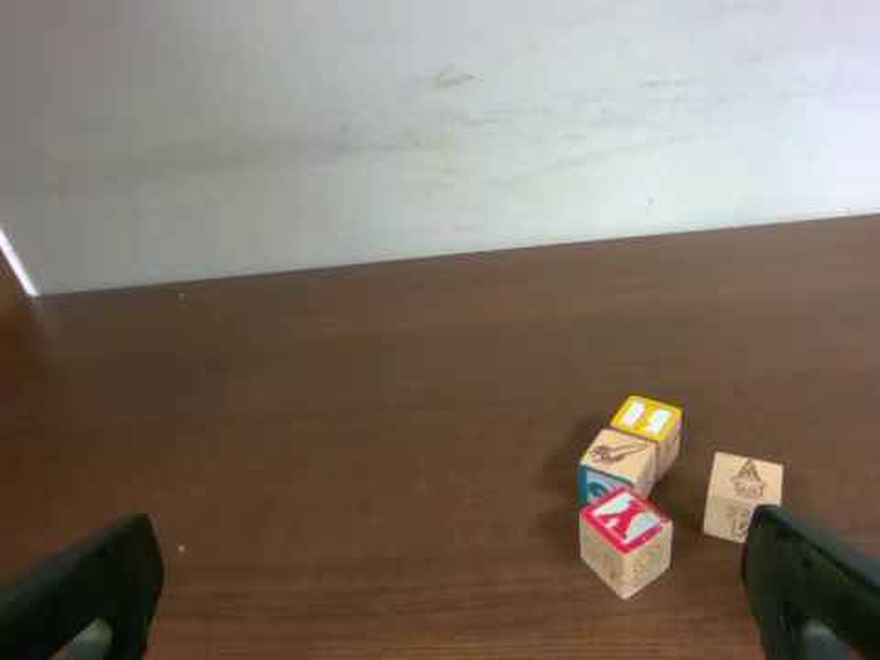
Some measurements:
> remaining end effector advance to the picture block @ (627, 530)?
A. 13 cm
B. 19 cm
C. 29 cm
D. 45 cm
A
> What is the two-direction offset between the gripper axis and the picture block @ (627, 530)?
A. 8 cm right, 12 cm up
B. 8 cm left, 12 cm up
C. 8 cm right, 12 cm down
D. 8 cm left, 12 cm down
C
